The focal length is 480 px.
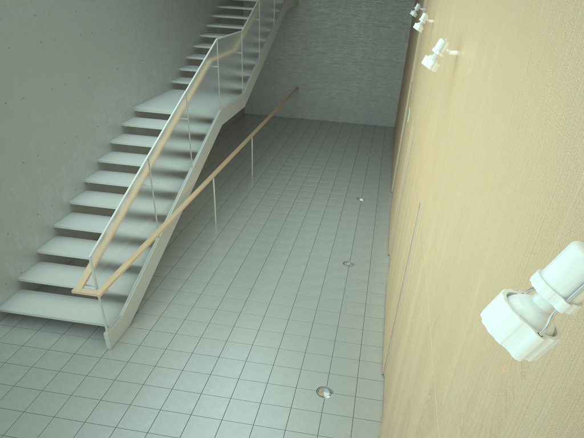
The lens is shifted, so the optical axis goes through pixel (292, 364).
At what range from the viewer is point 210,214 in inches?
350

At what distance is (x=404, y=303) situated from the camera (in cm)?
452

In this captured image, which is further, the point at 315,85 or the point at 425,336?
the point at 315,85

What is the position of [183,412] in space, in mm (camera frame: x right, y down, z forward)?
(-1095, 487, 4911)

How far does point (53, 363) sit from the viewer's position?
5.41 metres

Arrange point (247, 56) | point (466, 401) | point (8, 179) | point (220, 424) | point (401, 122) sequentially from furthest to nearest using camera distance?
point (401, 122) > point (247, 56) > point (8, 179) > point (220, 424) > point (466, 401)

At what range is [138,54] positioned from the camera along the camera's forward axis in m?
8.35

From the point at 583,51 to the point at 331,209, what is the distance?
28.1 feet

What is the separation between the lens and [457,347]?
6.28ft

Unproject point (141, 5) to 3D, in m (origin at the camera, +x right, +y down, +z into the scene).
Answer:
(-2.55, -6.05, 8.19)

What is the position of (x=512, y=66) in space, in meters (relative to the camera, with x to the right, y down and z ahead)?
(0.77, -1.04, 1.70)

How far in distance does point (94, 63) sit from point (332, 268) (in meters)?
4.61

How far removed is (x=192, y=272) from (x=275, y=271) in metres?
1.23

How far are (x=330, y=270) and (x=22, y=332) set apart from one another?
14.0ft

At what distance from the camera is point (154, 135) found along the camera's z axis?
9384mm

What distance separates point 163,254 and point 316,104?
9.90 meters

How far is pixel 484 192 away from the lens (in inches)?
72.7

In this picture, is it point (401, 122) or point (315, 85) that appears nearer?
point (401, 122)

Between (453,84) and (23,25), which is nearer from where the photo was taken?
(453,84)

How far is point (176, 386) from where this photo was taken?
5201 mm

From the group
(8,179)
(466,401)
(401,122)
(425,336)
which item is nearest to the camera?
(466,401)

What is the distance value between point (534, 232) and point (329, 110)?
50.8 ft

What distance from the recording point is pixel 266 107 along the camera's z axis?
15090 millimetres
